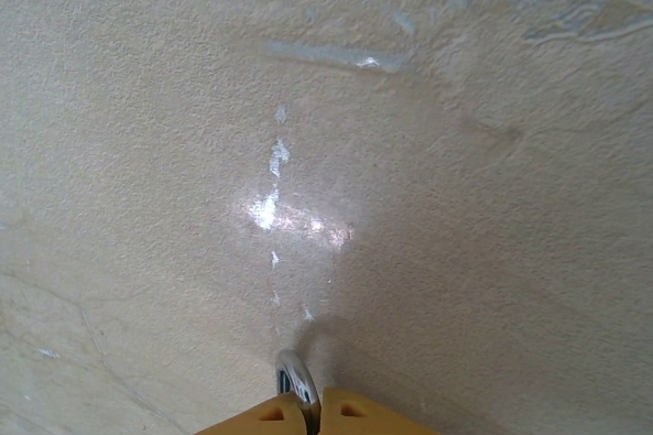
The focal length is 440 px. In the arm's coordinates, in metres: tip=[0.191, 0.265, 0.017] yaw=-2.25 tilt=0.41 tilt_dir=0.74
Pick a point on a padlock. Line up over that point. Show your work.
Padlock: pixel (294, 378)
Where the gripper would land: (331, 388)
Gap right in the image ≈ -0.005 m
Gap up in the image ≈ 0.008 m
Image right, in the arm's axes = (cos(yaw), sin(yaw)) = (cos(-2.25), sin(-2.25)) = (-0.628, -0.778)
Image up, in the arm's axes = (-sin(yaw), cos(yaw)) = (0.778, -0.628)
Move = gap right × image right + gap up × image up = -0.005 × (-0.628, -0.778) + 0.008 × (0.778, -0.628) = (0.009, -0.001) m
New position = tip + move = (0.191, 0.265) + (0.009, -0.001) = (0.200, 0.264) m
Length of the move = √(0.009² + (-0.001)²) = 0.009 m
Lined up before the move (within 0.02 m)? 0.009 < 0.02, so yes
